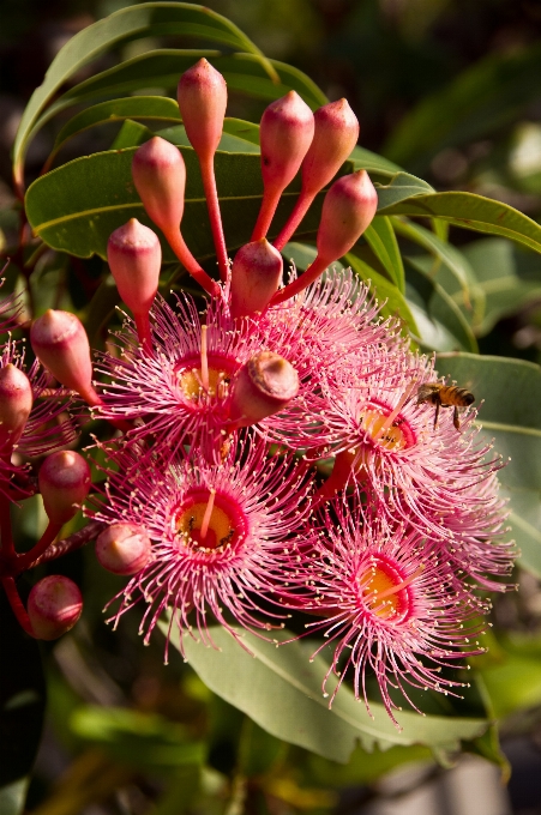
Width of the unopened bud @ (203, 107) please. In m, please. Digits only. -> 0.010
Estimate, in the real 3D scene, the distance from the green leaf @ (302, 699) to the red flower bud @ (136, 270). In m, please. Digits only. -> 0.121
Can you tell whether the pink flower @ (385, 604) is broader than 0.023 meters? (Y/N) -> Y
